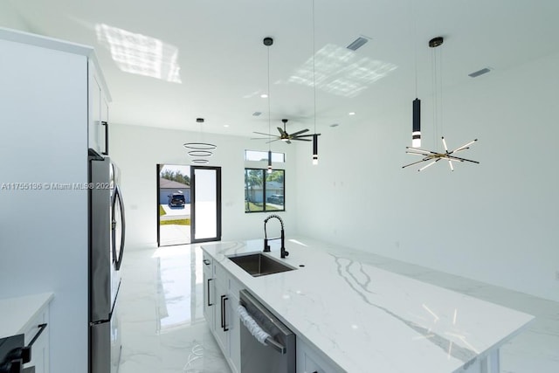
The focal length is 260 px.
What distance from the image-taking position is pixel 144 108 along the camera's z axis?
519 cm

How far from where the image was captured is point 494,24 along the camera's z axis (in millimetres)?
2670

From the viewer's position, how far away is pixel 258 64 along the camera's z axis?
3.45 meters

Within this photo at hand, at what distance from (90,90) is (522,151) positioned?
16.7ft

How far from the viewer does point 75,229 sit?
1603 millimetres

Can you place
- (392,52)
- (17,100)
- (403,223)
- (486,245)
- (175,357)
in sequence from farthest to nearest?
(403,223)
(486,245)
(392,52)
(175,357)
(17,100)

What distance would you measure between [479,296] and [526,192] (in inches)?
63.1

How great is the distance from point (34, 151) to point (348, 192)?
610cm

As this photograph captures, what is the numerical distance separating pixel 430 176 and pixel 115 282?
507cm

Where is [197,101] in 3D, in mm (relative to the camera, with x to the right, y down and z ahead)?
(-1525, -1582, 4805)

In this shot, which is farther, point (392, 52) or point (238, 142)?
point (238, 142)

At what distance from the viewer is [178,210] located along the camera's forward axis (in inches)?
313

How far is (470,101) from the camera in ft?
13.8

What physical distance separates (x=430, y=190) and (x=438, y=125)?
3.94ft

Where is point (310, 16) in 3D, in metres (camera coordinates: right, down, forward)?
(0.31, -1.68, 2.54)

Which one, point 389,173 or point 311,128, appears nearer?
point 389,173

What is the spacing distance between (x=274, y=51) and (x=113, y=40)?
5.94 ft

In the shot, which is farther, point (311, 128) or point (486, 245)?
point (311, 128)

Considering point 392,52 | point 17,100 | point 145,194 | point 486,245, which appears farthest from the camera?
point 145,194

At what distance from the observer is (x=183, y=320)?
122 inches

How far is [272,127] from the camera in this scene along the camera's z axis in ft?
22.4

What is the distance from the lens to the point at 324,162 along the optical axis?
7.51 m

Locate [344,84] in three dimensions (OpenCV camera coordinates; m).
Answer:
(1.04, -1.63, 4.11)
